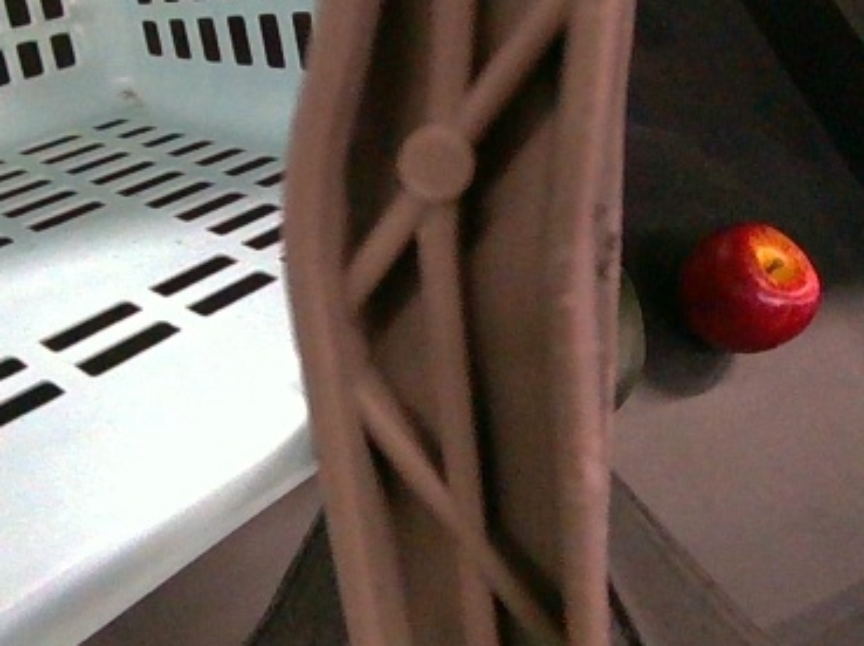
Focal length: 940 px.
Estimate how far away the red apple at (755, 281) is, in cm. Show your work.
True size ≈ 8.0 cm
Edges: (700, 337), (793, 244)
Apparent size = sqrt((793 - 700)^2 + (337 - 244)^2) = 132 px
Depth = focal length * true size / apparent size = 940 * 8.0 / 132 = 57.0 cm
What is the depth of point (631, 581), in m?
0.070
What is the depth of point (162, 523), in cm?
13.6
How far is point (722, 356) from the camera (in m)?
0.589
